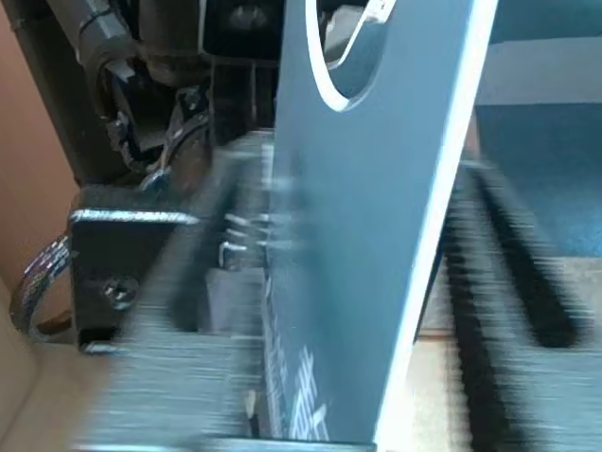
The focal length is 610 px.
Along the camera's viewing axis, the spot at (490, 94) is 2.06 m out.
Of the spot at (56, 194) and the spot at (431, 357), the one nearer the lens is the spot at (56, 194).
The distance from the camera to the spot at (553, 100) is 1.95 m.
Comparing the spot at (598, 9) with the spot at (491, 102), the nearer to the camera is the spot at (491, 102).
